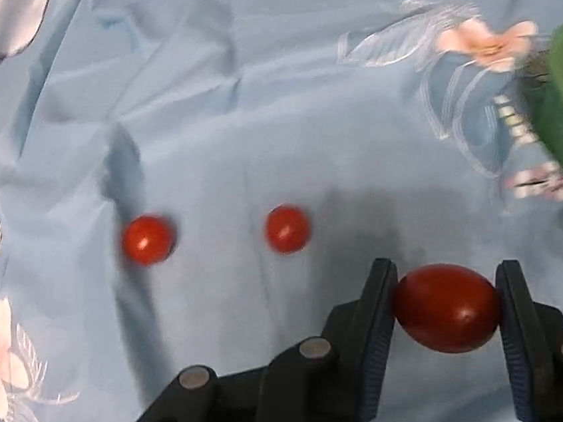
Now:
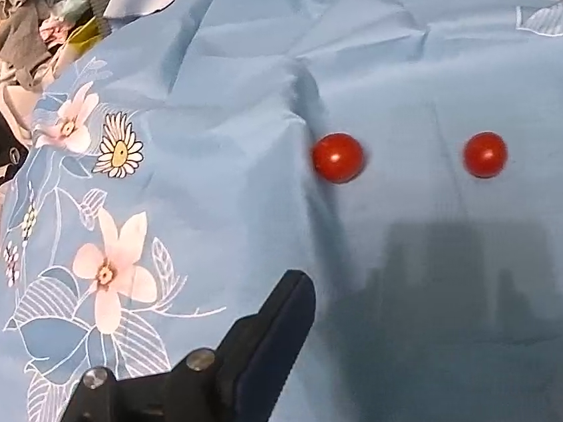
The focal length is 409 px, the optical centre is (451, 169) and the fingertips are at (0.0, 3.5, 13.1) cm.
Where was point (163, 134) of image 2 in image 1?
[12, 214]
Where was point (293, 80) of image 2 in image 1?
[108, 152]
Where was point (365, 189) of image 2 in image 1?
[176, 270]
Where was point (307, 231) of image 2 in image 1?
[119, 324]
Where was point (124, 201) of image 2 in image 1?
out of view
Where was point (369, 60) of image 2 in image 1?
[185, 115]
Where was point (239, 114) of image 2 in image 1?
[66, 196]
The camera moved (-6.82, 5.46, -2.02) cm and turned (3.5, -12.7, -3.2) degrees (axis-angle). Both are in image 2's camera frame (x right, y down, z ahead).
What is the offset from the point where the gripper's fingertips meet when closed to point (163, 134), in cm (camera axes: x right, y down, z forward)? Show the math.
In image 1: (12, 214)
Lens distortion: too large to triangulate
Depth by eye ≈ 25.2 cm
Right of the camera ≈ -21.8 cm
Down from the camera ≈ -2.7 cm
Offset = (right, down, depth) − fingertips = (-21.8, -2.7, 25.2) − (0.0, 3.5, 13.1) = (-21.8, -6.2, 12.1) cm
Would closing now pinch that exact spot? no
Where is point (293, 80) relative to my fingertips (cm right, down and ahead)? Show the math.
In image 1: (108, 152)
Lens distortion: large, but it has little effect on this depth
With the camera's turn undone = (108, 152) rotated by (-3.5, 12.7, 3.2) degrees = (241, 164)
Shift in y = 164 − 80 = 84 px
Pixels from centre = 164 − 169 = -5 px
Depth = (focal length × move down − pixels from centre × move ahead) ÷ shift = (409 × 5.46 − (-5) × (-2.02)) ÷ 84 = (2233.14 − 10.1) ÷ 84 = 2223.04 ÷ 84 = 26.5 cm
Right of the camera ≈ -10.9 cm
Down from the camera ≈ -6.2 cm
Offset = (right, down, depth) − fingertips = (-10.9, -6.2, 26.5) − (0.0, 3.5, 13.1) = (-10.9, -9.7, 13.4) cm
Would closing now pinch that exact spot? no
